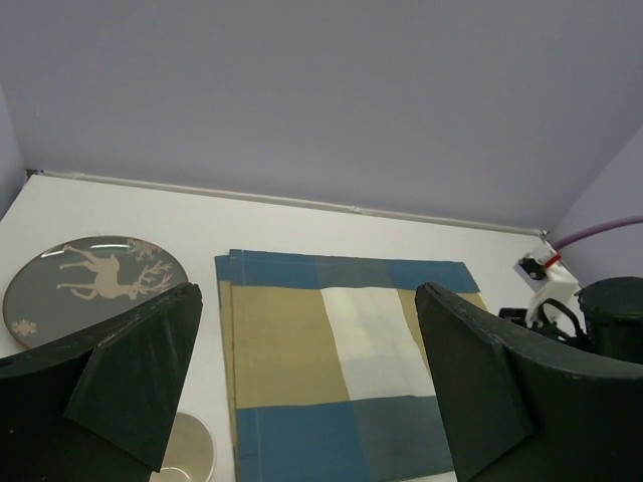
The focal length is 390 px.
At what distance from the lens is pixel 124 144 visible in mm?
696

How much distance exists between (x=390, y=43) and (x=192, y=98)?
34.3 centimetres

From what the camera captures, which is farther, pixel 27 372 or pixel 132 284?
pixel 132 284

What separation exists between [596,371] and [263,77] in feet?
2.223

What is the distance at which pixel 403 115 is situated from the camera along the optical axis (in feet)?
2.424

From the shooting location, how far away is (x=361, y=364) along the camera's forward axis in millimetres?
557

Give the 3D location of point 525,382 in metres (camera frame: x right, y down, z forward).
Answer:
(0.037, 0.025, 0.072)

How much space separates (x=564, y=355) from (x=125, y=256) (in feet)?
1.986

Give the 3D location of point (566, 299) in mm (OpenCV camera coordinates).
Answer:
(229, 50, 369)

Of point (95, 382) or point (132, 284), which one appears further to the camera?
point (132, 284)

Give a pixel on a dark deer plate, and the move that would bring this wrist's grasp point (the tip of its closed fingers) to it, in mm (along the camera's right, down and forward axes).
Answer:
(91, 282), offset (-312, 33, 384)

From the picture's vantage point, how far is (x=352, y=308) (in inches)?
24.92

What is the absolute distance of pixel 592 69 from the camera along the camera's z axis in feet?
2.387

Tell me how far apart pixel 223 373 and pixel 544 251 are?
0.395m

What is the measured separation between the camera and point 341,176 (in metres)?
0.814

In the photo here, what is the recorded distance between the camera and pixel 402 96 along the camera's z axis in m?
0.713

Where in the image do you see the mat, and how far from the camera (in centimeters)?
(342, 351), 56.6 centimeters

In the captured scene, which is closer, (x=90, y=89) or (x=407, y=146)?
(x=90, y=89)

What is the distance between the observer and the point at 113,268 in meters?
0.559
